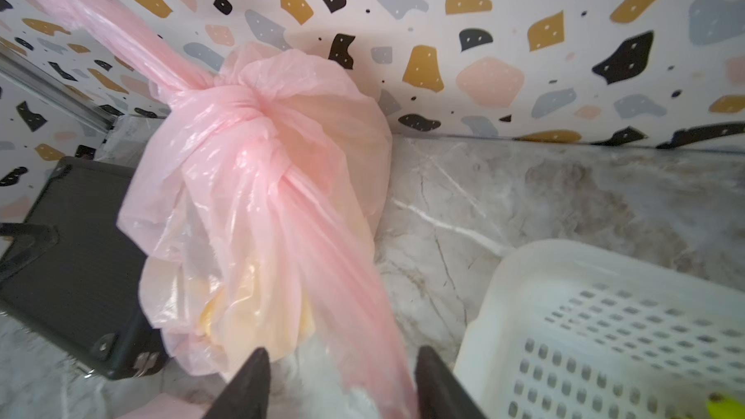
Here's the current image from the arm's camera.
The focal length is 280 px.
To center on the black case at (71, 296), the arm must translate left.
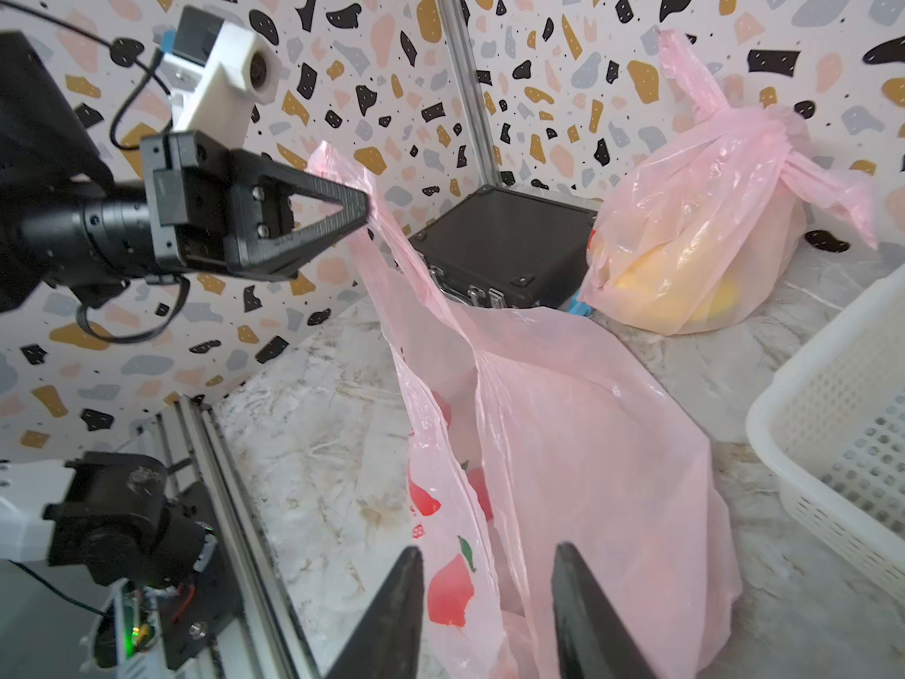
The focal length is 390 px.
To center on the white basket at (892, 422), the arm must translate right.
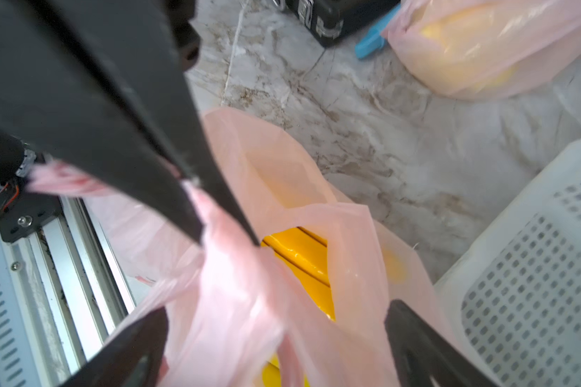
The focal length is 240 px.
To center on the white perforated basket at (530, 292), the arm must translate right.
